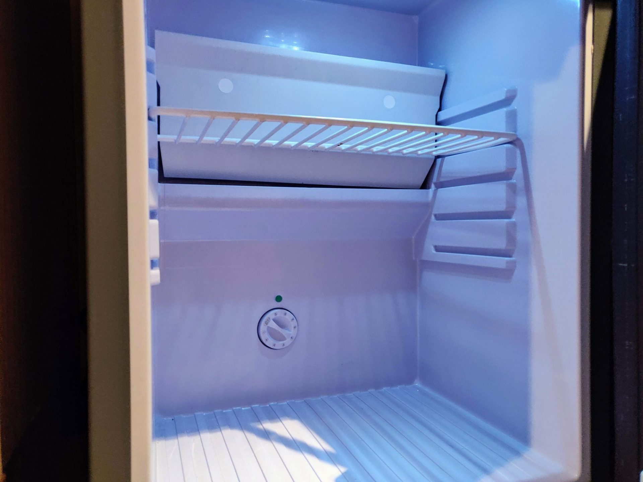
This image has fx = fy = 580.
How far away does the temperature control dial at x=278, y=328 sit from the point where this was shot? [mm]
Answer: ~603 mm
Check whether the width of the temperature control dial at x=278, y=328 is under 60 mm.
Answer: yes
Distance between the white wire shelf at x=321, y=132 and the temperature control dial at x=278, y=328 please
[mm]
Answer: ~217 mm
What is the longest dimension of the white wire shelf at x=321, y=132? [mm]
Answer: ~328 mm
Tell me the distance from the viewpoint to the white wire shelf at x=321, y=132. [mm]
Answer: ~502 mm
